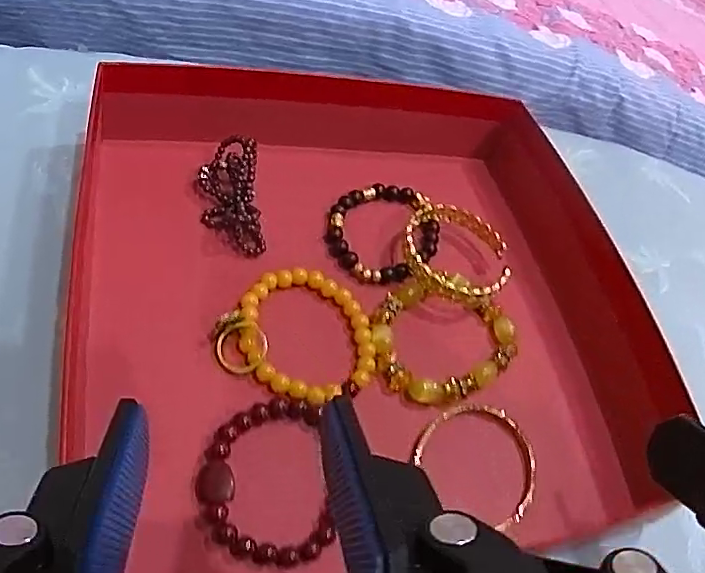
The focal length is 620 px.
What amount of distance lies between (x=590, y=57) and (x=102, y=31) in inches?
15.06

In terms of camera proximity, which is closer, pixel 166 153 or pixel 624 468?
pixel 624 468

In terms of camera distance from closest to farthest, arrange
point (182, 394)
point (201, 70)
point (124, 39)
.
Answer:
1. point (182, 394)
2. point (201, 70)
3. point (124, 39)

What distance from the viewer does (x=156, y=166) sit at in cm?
29.4

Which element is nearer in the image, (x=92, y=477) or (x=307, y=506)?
(x=92, y=477)

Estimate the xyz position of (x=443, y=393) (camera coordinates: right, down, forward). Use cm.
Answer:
(3.9, 4.4, 25.4)

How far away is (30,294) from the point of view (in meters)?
0.231

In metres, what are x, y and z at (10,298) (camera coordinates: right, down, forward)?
(-0.140, 0.006, 0.227)

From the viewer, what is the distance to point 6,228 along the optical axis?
24.7 centimetres

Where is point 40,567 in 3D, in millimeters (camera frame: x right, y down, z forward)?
(-40, 39, 69)

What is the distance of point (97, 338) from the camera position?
22.7 centimetres

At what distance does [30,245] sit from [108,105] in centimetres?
8.3

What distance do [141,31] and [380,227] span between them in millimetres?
229

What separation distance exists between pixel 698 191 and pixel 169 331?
42.9 cm

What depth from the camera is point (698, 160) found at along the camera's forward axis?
494 millimetres

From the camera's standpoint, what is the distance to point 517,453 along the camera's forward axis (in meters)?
0.251

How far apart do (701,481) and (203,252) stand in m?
0.219

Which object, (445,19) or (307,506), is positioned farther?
(445,19)

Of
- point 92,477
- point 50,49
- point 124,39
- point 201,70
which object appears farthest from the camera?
point 124,39

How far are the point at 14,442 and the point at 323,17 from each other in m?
0.333

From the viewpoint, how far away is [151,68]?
0.891 feet

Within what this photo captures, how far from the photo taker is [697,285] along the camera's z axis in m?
0.365

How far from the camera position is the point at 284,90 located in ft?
0.990
